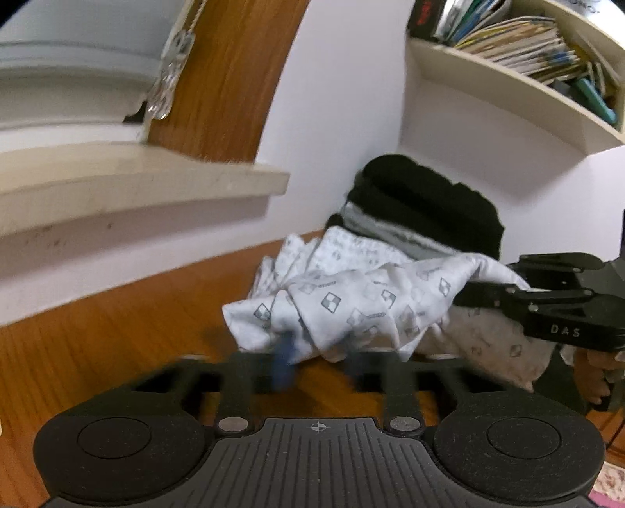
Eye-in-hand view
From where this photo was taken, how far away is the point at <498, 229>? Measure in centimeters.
Approximately 48.2 centimeters.
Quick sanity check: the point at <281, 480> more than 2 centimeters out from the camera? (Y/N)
Y
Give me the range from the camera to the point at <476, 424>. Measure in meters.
Its depth is about 0.054 meters.
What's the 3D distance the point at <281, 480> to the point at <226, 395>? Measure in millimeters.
I'd say 38 millimeters.
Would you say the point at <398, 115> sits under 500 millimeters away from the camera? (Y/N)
N
